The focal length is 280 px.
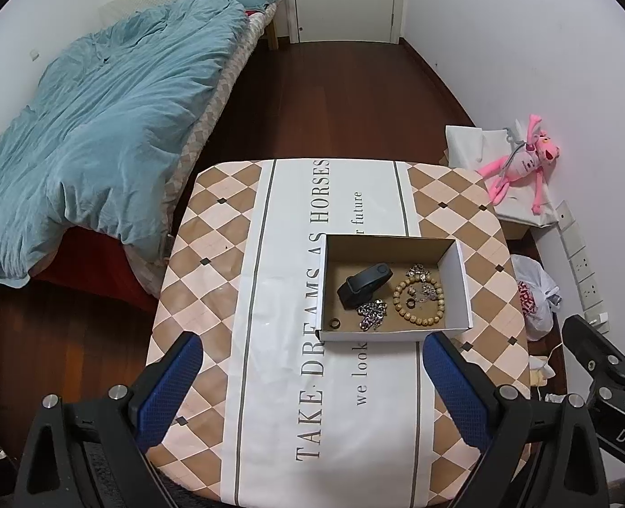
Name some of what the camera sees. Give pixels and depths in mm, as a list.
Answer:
- desk [219, 263]: 404 mm
- box [460, 281]: 307 mm

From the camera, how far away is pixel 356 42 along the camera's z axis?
6.033 feet

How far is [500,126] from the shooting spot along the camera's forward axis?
90.1 cm

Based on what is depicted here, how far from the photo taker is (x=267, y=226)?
0.432 m

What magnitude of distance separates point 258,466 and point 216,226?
1.205 ft

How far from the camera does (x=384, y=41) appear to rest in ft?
5.967

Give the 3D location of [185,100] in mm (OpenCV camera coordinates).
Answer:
(-284, -345, 505)

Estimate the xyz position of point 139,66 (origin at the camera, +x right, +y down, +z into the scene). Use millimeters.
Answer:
(-568, -616, 621)

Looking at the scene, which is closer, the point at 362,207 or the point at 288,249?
the point at 288,249

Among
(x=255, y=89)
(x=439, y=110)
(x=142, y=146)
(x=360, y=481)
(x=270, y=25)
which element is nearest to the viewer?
(x=360, y=481)

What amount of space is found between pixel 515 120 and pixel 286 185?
99.0 cm

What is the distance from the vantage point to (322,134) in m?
1.200

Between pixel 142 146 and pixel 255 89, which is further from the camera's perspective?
pixel 255 89

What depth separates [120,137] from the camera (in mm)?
370

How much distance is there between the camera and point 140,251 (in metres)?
0.426

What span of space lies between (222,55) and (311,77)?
997mm

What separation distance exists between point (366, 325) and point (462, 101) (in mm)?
1442

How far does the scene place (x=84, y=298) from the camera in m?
0.835
